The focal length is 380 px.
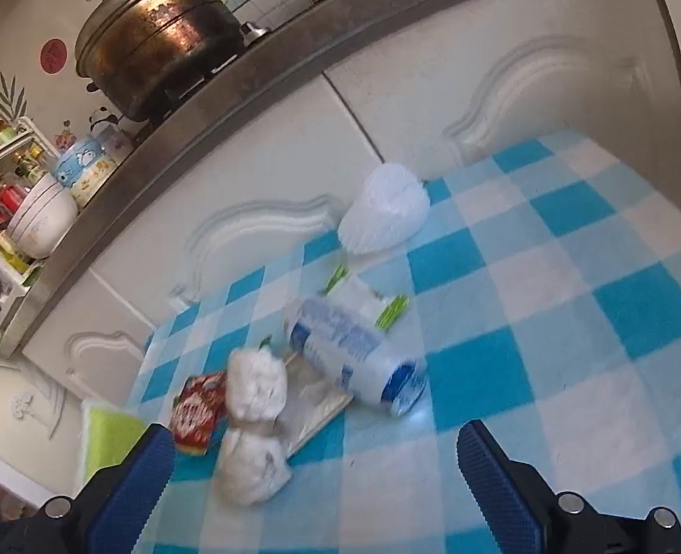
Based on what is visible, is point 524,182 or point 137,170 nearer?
point 524,182

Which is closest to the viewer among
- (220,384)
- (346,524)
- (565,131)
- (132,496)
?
(132,496)

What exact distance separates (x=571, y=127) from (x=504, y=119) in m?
0.081

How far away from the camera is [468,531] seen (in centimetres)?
13.5

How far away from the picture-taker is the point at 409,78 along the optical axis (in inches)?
12.76

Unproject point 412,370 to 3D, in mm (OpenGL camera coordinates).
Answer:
(39, -49, -193)

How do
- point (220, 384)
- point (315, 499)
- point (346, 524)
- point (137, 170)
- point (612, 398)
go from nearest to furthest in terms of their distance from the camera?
point (612, 398) < point (346, 524) < point (315, 499) < point (220, 384) < point (137, 170)

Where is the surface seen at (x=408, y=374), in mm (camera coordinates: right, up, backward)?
(36, -50, -192)

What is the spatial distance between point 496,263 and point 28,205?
0.612 meters

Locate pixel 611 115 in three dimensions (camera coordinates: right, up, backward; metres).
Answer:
(0.306, 0.194, -0.316)

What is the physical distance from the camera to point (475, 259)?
10.44 inches

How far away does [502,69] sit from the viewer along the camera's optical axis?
308 millimetres

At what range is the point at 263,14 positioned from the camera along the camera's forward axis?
0.684 m

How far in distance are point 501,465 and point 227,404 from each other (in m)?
0.178

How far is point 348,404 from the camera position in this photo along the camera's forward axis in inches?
9.08

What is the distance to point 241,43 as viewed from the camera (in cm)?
51.9

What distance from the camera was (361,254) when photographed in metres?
0.351

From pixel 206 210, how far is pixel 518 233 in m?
0.330

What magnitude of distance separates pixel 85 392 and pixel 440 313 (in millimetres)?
795

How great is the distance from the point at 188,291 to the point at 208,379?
0.239 meters

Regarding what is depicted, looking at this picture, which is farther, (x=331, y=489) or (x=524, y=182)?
(x=524, y=182)

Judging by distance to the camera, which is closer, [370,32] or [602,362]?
[602,362]

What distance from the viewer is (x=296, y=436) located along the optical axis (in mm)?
220
